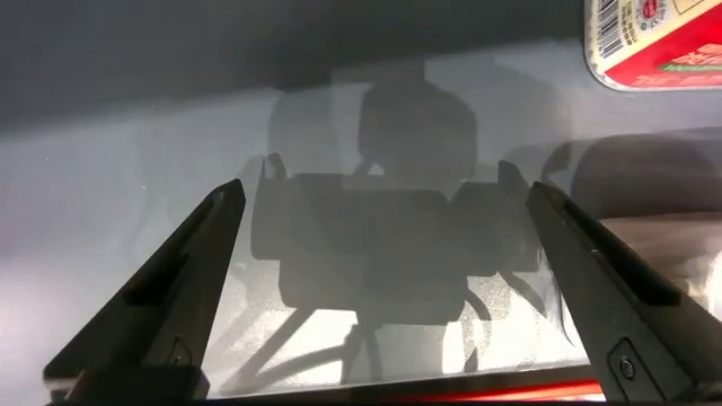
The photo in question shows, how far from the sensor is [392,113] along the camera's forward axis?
0.153 meters

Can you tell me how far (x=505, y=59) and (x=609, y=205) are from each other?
73 mm

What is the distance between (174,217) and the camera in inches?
6.19

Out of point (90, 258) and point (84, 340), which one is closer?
point (84, 340)

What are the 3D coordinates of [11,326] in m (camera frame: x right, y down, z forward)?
(-0.155, 0.051, 0.160)

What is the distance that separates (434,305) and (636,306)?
81 mm

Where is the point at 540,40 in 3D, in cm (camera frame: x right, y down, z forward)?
(7.3, -7.1, 15.1)

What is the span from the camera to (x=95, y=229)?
6.26 inches

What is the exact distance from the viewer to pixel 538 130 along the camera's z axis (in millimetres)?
150

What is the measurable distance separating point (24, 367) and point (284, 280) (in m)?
0.121

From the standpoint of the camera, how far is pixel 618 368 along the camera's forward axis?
81 millimetres

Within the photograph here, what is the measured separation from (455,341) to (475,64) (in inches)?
4.48

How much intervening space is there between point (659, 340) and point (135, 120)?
0.627 ft

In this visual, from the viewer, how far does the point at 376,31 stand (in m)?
0.155

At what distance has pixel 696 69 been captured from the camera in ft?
0.401

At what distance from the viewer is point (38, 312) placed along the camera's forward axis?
0.159 metres

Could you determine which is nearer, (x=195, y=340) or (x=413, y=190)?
(x=195, y=340)

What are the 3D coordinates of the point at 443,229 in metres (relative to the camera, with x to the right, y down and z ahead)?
(0.033, 0.008, 0.150)

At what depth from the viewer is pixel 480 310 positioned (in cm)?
14.8

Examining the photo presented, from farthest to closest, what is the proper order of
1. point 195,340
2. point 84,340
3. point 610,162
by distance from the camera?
1. point 610,162
2. point 195,340
3. point 84,340

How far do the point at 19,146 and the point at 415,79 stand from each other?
0.179 metres

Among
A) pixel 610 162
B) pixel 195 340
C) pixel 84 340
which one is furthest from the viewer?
pixel 610 162
